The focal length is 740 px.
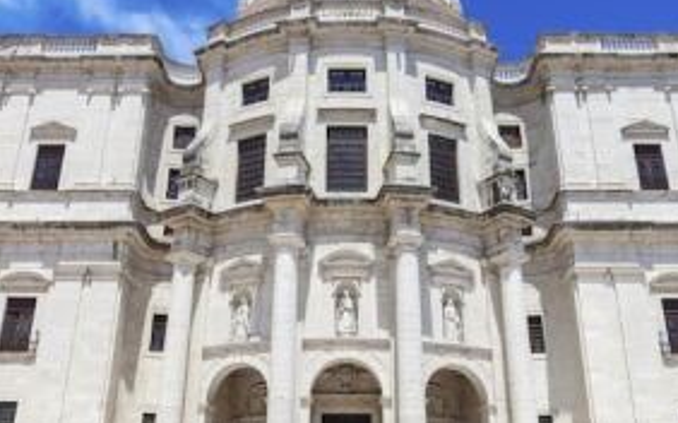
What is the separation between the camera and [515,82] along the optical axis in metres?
30.1

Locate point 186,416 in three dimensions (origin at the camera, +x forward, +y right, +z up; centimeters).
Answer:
(2260, -459, -616)

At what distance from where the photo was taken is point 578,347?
79.0 ft

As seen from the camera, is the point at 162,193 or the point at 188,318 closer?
the point at 188,318

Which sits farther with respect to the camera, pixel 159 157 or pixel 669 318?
pixel 159 157

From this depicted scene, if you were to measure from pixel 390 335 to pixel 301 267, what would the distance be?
11.4 feet

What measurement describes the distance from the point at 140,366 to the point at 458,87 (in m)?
15.1

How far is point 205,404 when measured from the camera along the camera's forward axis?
22737 millimetres

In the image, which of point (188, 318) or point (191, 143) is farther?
point (191, 143)

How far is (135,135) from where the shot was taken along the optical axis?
2750 cm

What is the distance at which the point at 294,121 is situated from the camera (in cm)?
2522

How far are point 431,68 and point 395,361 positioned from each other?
11.4m

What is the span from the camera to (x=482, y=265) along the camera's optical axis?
79.7 ft

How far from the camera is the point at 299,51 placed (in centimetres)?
2716

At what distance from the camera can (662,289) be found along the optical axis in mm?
24525

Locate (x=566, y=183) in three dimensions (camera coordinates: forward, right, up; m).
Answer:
(26.25, 8.08, 1.01)

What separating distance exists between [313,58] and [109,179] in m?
8.60

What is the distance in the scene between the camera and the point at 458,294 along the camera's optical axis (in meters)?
23.7

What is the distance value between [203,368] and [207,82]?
11.3m

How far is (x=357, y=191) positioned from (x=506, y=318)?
639cm

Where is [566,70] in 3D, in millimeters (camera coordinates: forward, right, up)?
(28444, 8796, 5464)
